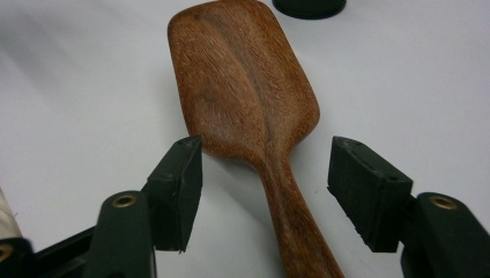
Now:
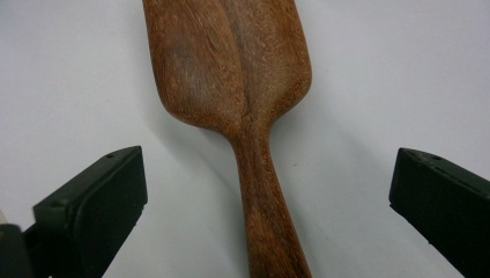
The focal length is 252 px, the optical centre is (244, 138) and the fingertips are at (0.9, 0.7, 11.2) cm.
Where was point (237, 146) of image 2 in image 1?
[263, 170]
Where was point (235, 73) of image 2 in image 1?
[255, 109]
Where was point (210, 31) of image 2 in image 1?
[231, 80]
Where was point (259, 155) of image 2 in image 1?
[284, 176]
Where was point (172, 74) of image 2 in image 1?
[201, 115]
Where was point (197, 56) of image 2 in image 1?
[221, 98]
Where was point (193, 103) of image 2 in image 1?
[220, 136]
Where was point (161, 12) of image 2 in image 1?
[189, 69]
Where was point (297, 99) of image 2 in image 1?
[310, 127]
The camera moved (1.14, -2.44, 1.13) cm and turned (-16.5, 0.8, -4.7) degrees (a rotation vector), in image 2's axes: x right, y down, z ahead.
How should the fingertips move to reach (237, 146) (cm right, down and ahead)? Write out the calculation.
Same point in image 1: (263, 170)
Lens distortion: small
Corrected for the turn = (263, 170) rotated by (16.5, -0.8, 4.7) degrees = (260, 98)
Parallax in y = 98 - 146 = -48 px
Pixels from centre = 98 - 138 = -40 px
Depth = (focal length * move down - pixels from centre * move ahead) / parallax = (252 * (-2.44) - (-40) * 1.13) / (-48) = (-614.88 - (-45.2)) / (-48) = -569.68 / (-48) = 11.9 cm
Right of the camera = (x - centre x) * depth / focal length = (237 - 244) * 11.9 / 252 = -0.3 cm
Down from the camera = (y - centre y) * depth / focal length = (146 - 138) * 11.9 / 252 = 0.4 cm
From the fingertips = (right, down, depth) - fingertips = (-0.3, 0.4, 11.9) - (0.9, 0.7, 11.2) = (-1.2, -0.3, 0.7) cm
Between the fingers? maybe
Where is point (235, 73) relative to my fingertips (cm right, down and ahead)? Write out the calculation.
Same point in image 1: (255, 109)
Lens distortion: small
Corrected for the turn = (255, 109) rotated by (16.5, -0.8, 4.7) degrees = (258, 32)
Parallax in y = 32 - 73 = -41 px
Pixels from centre = 32 - 138 = -106 px
Depth = (focal length * move down - pixels from centre * move ahead) / parallax = (252 * (-2.44) - (-106) * 1.13) / (-41) = (-614.88 - (-119.78)) / (-41) = -495.1 / (-41) = 12.1 cm
Right of the camera = (x - centre x) * depth / focal length = (235 - 244) * 12.1 / 252 = -0.4 cm
Down from the camera = (y - centre y) * depth / focal length = (73 - 138) * 12.1 / 252 = -3.1 cm
From the fingertips = (right, down, depth) - fingertips = (-0.4, -3.1, 12.1) - (0.9, 0.7, 11.2) = (-1.3, -3.8, 0.9) cm
Between the fingers? no
